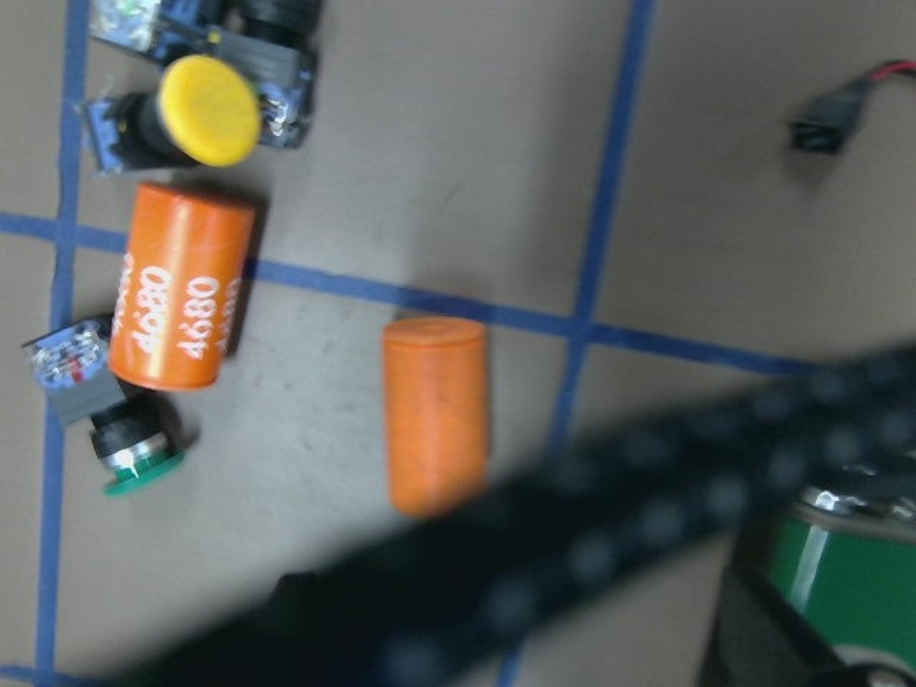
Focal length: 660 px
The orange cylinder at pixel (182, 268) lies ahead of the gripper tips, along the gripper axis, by 4.5 inches.
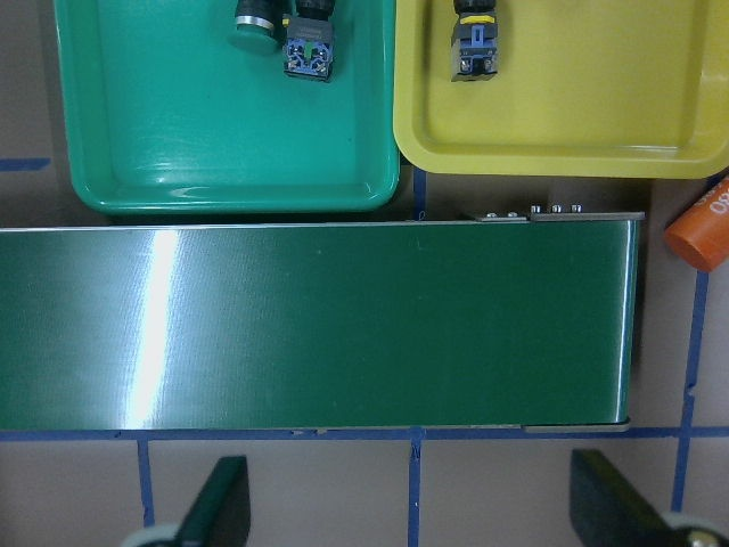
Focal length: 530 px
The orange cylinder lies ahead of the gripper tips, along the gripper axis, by 9.7 inches.
